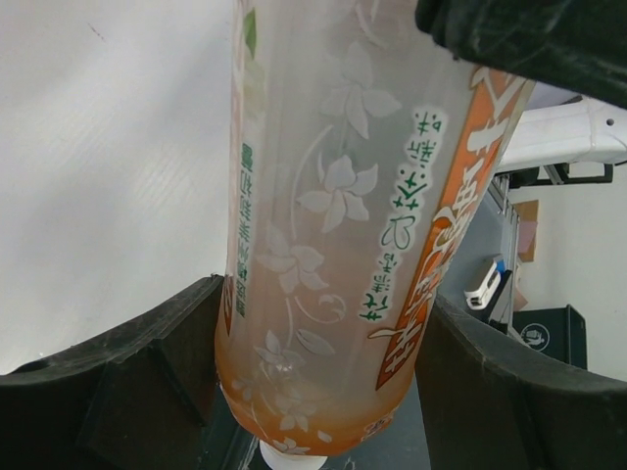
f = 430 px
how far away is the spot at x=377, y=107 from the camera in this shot Approximately 0.072 m
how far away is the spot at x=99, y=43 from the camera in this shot Approximately 0.337 m
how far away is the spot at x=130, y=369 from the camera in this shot Approximately 0.079 m
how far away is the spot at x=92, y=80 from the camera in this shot Approximately 0.329 m
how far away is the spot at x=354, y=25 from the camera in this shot Approximately 0.067 m
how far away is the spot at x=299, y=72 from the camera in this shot Approximately 0.073 m
